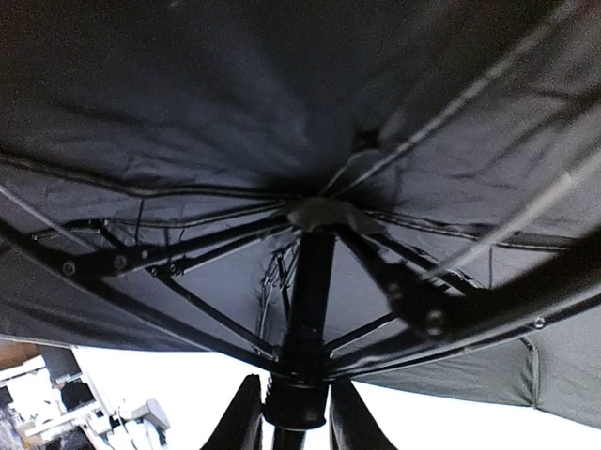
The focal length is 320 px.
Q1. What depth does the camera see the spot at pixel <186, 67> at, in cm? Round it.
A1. roughly 10cm

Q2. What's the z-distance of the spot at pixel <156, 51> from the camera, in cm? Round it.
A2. roughly 9cm

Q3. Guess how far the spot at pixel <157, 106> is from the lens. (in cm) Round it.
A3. roughly 11cm

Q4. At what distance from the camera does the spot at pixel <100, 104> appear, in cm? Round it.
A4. roughly 10cm

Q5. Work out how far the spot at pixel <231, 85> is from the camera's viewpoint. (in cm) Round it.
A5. roughly 10cm

